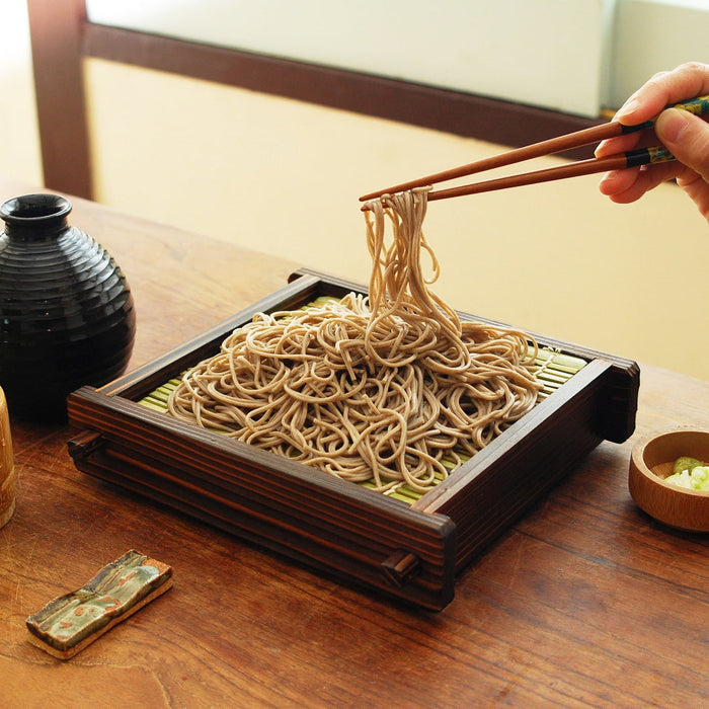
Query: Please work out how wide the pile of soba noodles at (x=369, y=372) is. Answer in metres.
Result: Around 0.180 m.
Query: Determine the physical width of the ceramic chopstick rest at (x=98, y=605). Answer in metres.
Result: Around 0.022 m.
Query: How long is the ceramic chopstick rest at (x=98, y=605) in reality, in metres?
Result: Around 0.067 m.
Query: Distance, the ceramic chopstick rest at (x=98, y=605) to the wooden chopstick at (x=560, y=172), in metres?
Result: Around 0.289 m.
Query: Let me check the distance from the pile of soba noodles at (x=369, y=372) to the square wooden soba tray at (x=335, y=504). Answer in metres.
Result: Around 0.110 m.
